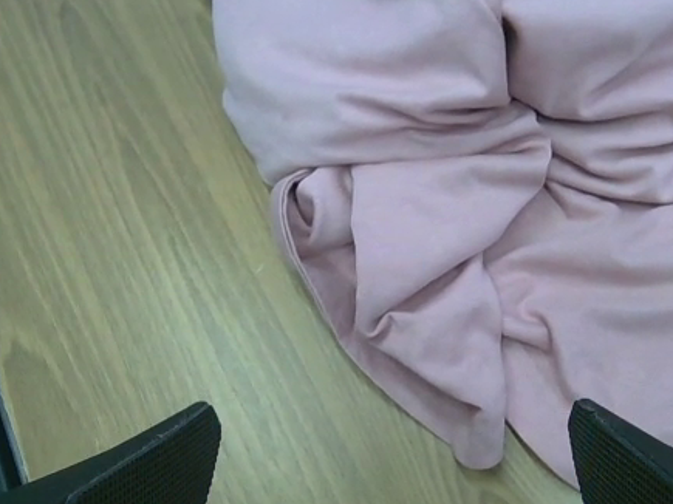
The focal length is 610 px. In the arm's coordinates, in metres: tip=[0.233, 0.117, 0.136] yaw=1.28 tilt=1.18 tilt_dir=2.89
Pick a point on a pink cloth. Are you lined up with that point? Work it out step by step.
Pink cloth: at (607, 181)
Spot straight below the gripper: (430, 465)
Gap right in the picture ≈ 0.086 m
Gap up in the picture ≈ 0.125 m
Picture right, in the arm's axes = (cos(yaw), sin(yaw)) = (cos(1.28), sin(1.28)) = (0.287, 0.958)
Picture up, in the arm's axes = (-sin(yaw), cos(yaw)) = (-0.958, 0.287)
Move = gap right × picture right + gap up × picture up = 0.086 × (0.287, 0.958) + 0.125 × (-0.958, 0.287) = (-0.095, 0.118) m
Target = tip + move = (0.233, 0.117) + (-0.095, 0.118) = (0.138, 0.235) m
Length of the move = √((-0.095)² + 0.118²) = 0.151 m
Lined up (within 0.02 m)? 0.151 ≥ 0.02, so no
